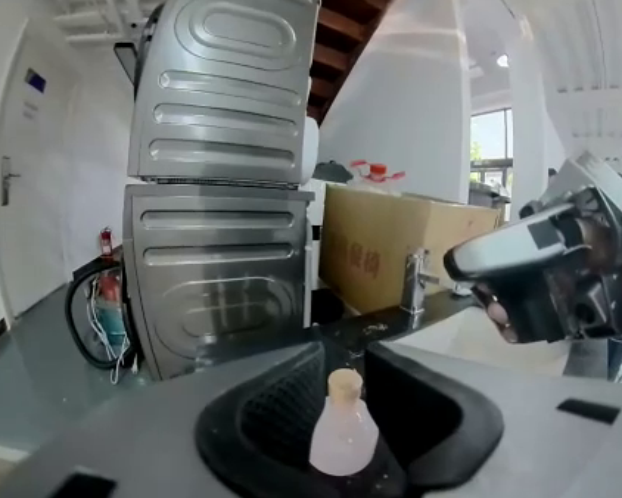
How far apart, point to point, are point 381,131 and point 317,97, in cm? 75.4 centimetres
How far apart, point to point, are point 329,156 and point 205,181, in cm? 168.2 centimetres
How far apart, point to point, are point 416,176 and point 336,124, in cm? 107.0 centimetres
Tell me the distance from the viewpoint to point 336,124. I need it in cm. 185.2 centimetres
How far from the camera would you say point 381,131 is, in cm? 137.2 centimetres
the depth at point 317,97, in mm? 1716 millimetres
